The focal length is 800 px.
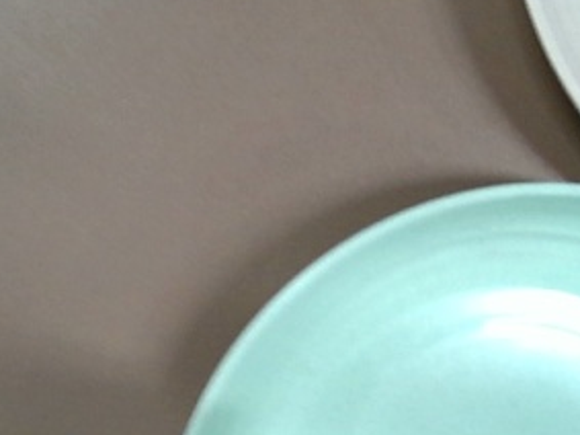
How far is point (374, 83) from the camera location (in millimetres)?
225

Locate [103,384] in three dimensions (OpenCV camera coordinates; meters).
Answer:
(-0.052, 0.047, 0.224)

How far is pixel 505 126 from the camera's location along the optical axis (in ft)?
0.747

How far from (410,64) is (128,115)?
0.260 feet

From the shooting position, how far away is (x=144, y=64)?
0.724ft

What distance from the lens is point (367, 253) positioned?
0.665ft

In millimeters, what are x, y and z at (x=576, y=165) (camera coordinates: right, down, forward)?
(84, -15, 229)

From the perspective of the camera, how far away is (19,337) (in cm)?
22.2

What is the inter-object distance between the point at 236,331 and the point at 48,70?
0.087 m

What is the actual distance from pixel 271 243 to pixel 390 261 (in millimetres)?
35

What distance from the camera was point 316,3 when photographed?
0.731ft

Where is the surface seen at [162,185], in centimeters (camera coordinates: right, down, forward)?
(-3.5, -0.8, 22.2)

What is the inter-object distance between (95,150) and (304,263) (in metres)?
0.065

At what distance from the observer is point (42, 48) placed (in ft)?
0.718

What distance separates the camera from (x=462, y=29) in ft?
0.740

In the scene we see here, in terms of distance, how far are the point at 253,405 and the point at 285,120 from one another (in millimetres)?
79

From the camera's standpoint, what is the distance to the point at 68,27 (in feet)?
0.719

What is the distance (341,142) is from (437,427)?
0.086 metres
